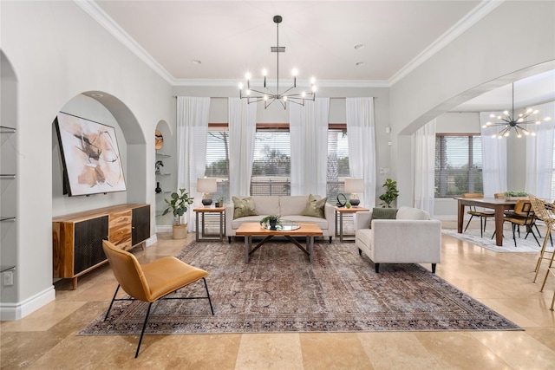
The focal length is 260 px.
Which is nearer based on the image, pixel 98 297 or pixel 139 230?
pixel 98 297

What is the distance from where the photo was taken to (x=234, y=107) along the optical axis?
5.87 meters

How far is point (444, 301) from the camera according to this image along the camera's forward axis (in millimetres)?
2629

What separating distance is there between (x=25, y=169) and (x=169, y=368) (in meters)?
2.23

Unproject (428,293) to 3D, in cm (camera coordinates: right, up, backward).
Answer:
(164, -117, -280)

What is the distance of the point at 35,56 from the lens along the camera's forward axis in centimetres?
250

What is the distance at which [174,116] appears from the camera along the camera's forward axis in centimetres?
591

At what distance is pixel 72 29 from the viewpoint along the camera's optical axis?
9.78 ft

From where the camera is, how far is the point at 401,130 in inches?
215

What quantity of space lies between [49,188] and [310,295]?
9.66ft

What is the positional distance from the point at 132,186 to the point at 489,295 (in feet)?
17.7

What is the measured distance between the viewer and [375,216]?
4.13m

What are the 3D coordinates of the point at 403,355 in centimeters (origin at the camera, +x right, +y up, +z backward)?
(90, -122, -184)

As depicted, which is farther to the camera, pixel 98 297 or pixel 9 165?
pixel 98 297

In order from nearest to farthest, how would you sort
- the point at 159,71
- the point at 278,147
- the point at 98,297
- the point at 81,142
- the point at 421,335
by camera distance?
1. the point at 421,335
2. the point at 98,297
3. the point at 81,142
4. the point at 159,71
5. the point at 278,147

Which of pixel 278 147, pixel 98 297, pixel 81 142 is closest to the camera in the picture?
pixel 98 297

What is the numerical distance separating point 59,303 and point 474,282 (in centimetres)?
461

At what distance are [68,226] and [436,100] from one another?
5.49m

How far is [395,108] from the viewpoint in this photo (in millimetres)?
5664

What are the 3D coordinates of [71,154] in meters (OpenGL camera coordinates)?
(-2.58, 0.38, -3.24)

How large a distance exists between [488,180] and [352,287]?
6.86 metres

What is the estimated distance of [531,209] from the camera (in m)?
4.68
